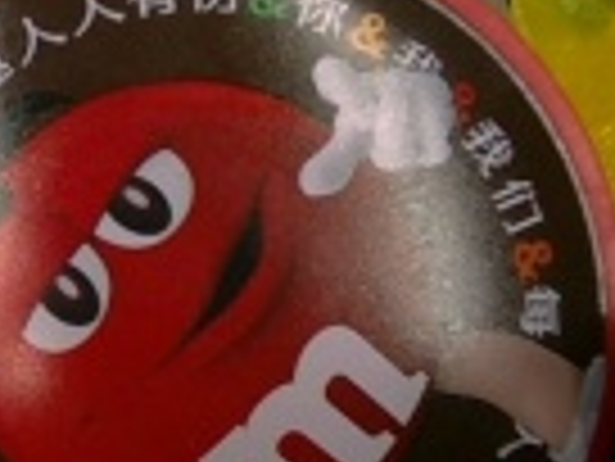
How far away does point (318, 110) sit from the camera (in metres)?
0.074

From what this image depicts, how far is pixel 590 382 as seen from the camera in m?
0.082

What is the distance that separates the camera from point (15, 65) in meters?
0.069

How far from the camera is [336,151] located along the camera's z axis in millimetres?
75

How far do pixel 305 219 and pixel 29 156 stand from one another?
0.021 metres

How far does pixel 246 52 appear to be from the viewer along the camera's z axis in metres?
0.072

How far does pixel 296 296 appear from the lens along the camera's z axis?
75 millimetres

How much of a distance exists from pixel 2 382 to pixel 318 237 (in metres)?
0.026

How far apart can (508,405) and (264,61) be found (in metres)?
0.032

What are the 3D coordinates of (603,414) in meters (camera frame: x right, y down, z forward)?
(0.022, 0.014, 0.083)

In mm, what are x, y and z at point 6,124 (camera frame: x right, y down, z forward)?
(-22, -8, 70)

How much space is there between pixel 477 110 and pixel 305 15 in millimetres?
14

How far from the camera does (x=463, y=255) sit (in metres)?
0.078

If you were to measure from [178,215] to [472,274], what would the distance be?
22mm

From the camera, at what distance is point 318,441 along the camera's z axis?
0.254 feet

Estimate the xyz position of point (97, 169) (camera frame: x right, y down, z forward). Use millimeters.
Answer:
(-15, -4, 71)

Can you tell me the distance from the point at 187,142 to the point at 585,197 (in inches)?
1.19

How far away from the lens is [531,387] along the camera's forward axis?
80mm
